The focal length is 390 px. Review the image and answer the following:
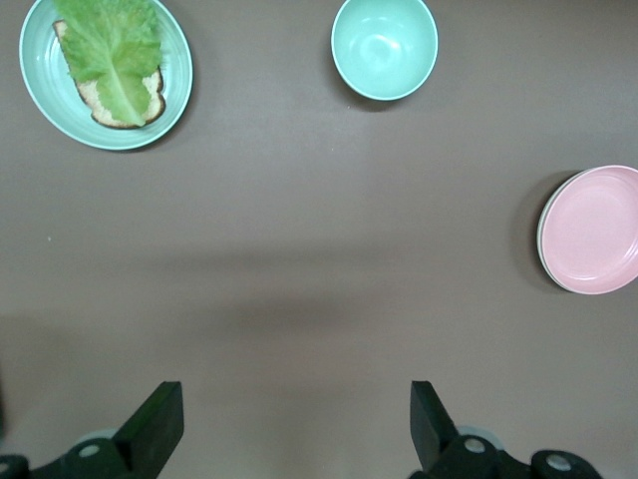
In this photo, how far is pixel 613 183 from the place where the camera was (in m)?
0.592

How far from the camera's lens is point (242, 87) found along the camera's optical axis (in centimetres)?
51.4

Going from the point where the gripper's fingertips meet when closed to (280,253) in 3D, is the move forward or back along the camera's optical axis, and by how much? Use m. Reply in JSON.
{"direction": "forward", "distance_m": 0.395}

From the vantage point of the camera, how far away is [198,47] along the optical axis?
500mm

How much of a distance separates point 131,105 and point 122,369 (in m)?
0.373

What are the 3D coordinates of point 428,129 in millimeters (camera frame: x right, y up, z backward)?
(152, 164, -551)

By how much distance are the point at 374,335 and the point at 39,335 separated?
1.594ft

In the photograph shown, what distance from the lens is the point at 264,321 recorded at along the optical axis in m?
0.576

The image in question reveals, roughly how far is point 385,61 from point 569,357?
0.565 meters

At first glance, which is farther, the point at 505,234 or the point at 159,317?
the point at 505,234

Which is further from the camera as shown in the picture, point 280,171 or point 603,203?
point 603,203

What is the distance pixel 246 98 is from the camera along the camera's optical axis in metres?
0.517

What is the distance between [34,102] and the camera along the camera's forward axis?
489 mm

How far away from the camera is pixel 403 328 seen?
1.978 feet

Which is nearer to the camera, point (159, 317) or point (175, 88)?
point (175, 88)

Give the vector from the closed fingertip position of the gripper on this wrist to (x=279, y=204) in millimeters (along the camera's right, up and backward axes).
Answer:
(-50, 118, -383)

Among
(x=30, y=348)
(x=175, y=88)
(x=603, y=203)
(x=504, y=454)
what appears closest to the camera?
(x=504, y=454)

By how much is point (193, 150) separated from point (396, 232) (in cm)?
30.8

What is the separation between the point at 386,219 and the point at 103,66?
412 mm

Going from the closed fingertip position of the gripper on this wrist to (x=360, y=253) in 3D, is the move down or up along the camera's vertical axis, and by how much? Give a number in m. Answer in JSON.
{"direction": "up", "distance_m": 0.047}

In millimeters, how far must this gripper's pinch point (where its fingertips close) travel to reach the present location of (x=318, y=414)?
496

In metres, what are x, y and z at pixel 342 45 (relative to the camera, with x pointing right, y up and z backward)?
(0.026, 0.256, -0.496)

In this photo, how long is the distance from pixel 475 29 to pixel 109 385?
734 mm

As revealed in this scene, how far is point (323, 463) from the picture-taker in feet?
2.070

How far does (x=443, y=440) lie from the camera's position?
113 millimetres

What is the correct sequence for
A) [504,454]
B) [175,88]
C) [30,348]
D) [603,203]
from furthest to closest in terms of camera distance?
[603,203]
[30,348]
[175,88]
[504,454]

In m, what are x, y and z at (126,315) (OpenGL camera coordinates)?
(-0.282, -0.103, -0.552)
